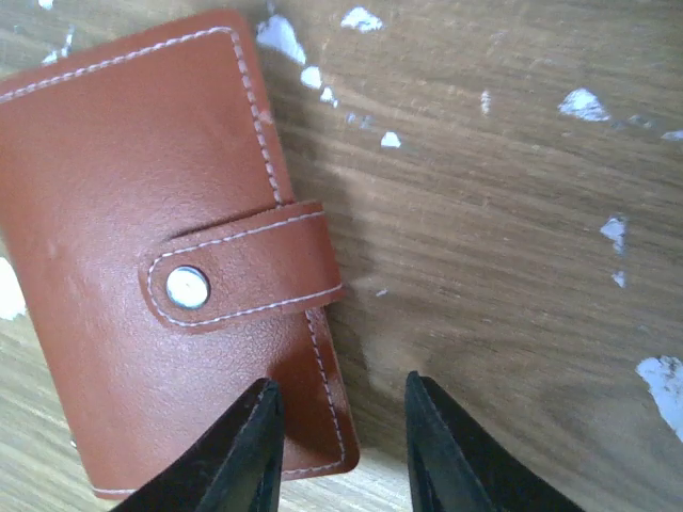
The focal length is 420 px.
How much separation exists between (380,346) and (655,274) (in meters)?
0.059

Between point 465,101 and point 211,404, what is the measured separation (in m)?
0.088

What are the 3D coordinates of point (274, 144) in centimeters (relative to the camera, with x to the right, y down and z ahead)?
(-1.4, -2.3, 8.4)

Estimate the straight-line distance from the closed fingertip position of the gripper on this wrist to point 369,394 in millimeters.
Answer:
8

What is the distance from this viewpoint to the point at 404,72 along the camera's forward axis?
8.9 cm

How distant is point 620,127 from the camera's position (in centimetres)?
8.0

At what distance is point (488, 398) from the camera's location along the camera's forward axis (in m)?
0.094

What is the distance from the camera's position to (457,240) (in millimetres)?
91

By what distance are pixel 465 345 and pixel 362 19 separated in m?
0.075

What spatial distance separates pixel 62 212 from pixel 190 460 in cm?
6.6

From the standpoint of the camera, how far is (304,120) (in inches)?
3.78

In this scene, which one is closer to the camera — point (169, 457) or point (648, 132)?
point (648, 132)

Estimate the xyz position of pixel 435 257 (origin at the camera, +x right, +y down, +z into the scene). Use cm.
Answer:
(2.1, 0.0, 9.3)

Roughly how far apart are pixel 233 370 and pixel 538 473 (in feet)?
0.239

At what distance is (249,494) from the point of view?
74mm

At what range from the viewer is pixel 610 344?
0.086 metres

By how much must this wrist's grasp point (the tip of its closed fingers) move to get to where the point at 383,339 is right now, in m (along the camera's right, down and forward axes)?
(0.009, -0.014, 0.003)

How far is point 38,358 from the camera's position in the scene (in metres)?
0.127

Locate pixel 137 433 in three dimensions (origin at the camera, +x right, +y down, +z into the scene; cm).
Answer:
(-5.0, 4.3, 10.1)

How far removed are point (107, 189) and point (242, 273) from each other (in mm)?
36

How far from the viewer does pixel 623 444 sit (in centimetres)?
8.8

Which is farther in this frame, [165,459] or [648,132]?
[165,459]

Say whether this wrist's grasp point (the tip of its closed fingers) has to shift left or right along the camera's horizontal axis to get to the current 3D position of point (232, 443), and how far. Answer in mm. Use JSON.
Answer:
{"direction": "left", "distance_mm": 18}

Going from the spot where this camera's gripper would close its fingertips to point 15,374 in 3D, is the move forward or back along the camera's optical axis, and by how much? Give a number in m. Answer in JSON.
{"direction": "forward", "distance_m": 0.035}
